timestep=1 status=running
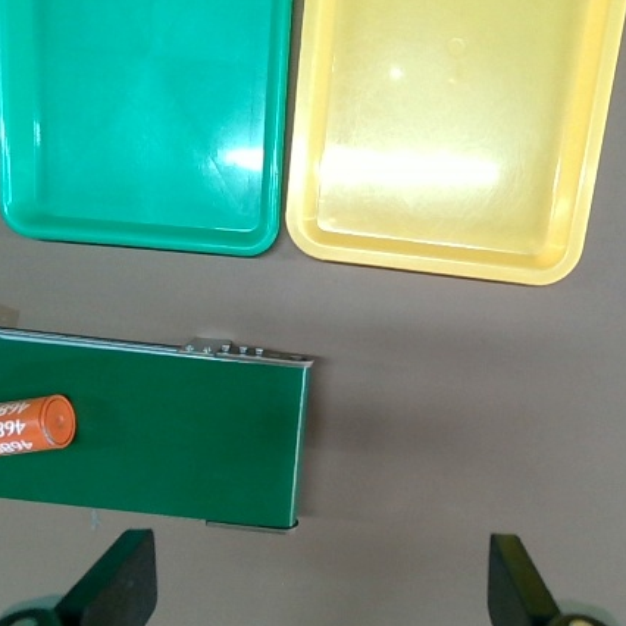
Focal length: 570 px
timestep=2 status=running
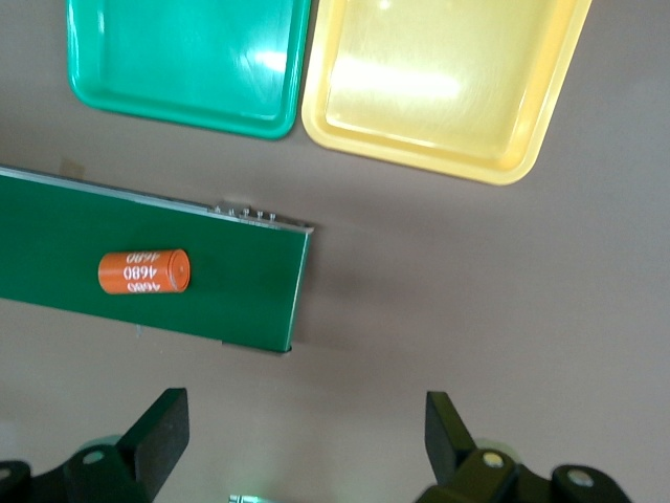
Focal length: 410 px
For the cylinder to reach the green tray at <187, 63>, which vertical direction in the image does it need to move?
up
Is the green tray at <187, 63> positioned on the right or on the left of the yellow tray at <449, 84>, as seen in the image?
left
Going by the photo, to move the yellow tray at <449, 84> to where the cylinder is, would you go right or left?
left
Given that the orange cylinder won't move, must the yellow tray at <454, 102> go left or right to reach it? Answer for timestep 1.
left
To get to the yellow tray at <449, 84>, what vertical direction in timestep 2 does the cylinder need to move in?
up
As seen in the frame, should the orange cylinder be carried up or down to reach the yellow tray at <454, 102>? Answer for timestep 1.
up
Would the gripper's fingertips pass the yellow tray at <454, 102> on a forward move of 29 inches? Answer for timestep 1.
yep
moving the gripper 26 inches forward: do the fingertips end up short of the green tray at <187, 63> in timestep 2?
nope
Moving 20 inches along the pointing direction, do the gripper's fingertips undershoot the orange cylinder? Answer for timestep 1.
nope
